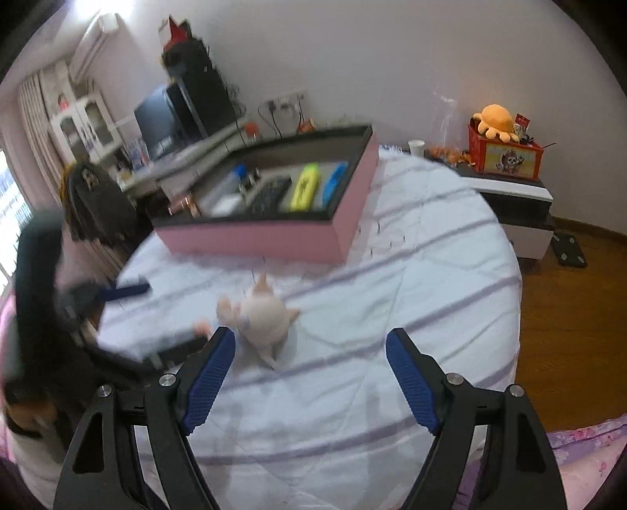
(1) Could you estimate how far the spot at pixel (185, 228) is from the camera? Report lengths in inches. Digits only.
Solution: 11
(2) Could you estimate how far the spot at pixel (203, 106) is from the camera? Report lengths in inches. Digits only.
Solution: 35
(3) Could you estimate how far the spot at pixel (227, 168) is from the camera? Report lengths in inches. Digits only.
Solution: 17
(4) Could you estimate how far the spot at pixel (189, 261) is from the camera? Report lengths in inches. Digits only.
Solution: 11
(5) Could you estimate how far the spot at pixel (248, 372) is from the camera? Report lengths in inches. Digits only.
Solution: 6
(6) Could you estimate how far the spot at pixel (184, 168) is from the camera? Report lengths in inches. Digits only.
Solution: 35
